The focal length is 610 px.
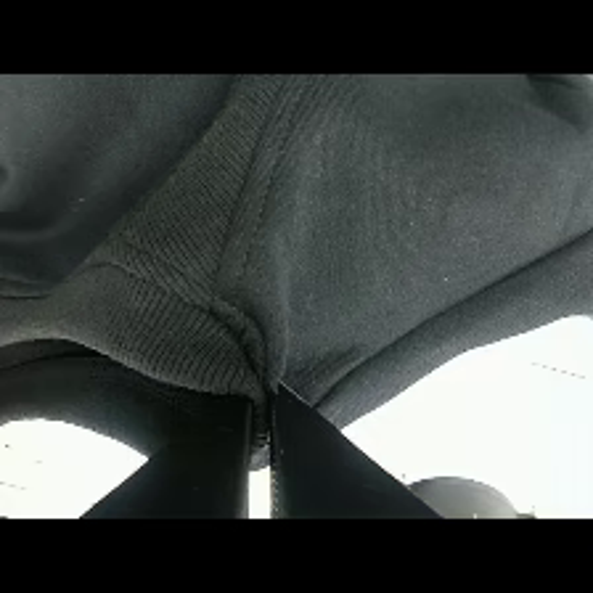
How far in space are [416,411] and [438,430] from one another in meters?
0.02

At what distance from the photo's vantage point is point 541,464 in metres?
0.42

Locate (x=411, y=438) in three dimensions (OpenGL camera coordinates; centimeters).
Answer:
(10.5, -7.5, -41.4)

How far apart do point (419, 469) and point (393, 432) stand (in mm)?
39

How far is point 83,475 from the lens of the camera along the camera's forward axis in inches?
17.69

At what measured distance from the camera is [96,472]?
0.44m

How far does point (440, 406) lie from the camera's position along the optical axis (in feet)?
1.31

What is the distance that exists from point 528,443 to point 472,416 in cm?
4.4

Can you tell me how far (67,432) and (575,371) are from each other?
338mm

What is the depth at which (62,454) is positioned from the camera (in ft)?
1.44

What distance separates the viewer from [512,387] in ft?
1.27

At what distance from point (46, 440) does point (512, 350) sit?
32.0 cm

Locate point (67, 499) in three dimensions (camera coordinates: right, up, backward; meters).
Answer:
(-0.145, -0.130, -0.464)

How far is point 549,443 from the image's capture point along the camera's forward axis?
40.6 centimetres

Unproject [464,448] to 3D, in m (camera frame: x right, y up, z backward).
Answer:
(0.141, -0.082, -0.415)

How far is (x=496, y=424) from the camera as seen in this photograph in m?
0.40

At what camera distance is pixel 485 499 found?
0.42 m

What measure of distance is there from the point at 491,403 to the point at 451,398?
26 millimetres
